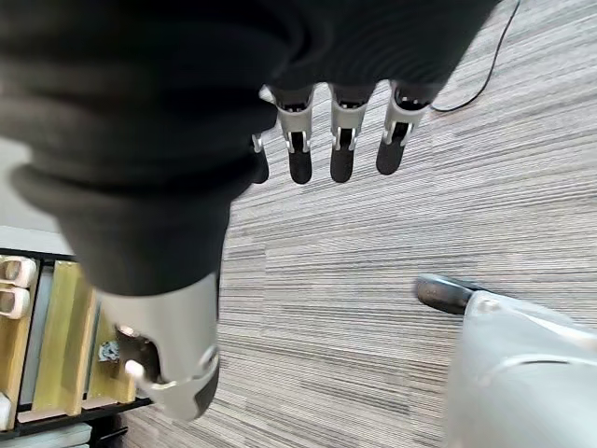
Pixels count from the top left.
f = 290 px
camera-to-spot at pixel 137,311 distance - 2.4 inches.
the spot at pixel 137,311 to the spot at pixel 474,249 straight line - 25.5 inches.
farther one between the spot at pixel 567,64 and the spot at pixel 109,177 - The spot at pixel 567,64.
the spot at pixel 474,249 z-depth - 22.4 inches.
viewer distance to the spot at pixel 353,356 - 26.9 inches.
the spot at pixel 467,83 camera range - 24.7 inches.
